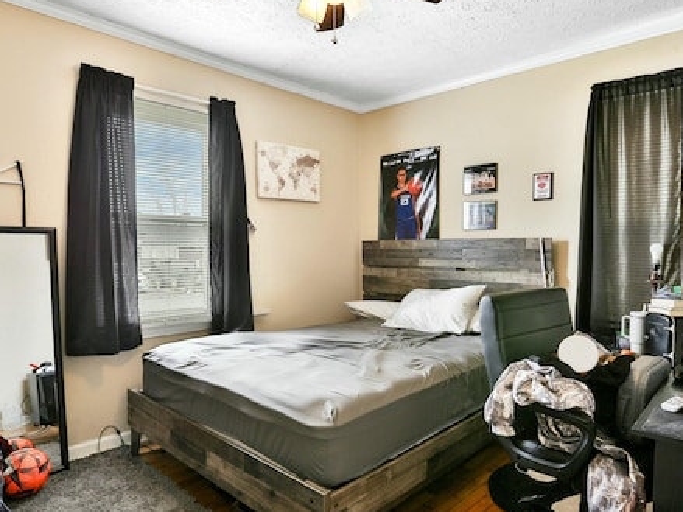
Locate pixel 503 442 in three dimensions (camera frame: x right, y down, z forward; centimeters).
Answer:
(63, 72, 173)

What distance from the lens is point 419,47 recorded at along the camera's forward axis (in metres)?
3.09

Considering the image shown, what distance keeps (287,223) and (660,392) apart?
2.78 metres

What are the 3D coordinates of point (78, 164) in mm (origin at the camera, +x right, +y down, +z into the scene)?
(-1544, -538, 2610)

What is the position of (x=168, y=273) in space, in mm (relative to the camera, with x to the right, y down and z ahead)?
(-1211, 120, 3115)

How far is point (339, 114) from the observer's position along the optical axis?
4261mm

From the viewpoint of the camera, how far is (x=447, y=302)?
326cm

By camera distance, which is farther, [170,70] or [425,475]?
[170,70]

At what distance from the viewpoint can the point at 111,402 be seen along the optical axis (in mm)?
2793

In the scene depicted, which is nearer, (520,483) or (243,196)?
(520,483)

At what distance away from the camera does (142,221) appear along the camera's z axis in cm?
297

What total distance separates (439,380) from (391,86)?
105 inches

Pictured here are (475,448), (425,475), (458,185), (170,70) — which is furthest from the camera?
(458,185)

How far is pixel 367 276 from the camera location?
172 inches

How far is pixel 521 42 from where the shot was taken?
303 centimetres

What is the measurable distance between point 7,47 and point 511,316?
293 cm

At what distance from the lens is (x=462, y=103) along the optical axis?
3692mm

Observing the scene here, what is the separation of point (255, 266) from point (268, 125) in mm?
1158

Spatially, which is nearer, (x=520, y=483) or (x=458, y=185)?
(x=520, y=483)

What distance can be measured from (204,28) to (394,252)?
2.35m

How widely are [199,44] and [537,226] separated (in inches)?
106

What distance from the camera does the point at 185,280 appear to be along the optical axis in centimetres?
321

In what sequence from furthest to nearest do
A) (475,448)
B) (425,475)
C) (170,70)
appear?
(170,70) → (475,448) → (425,475)
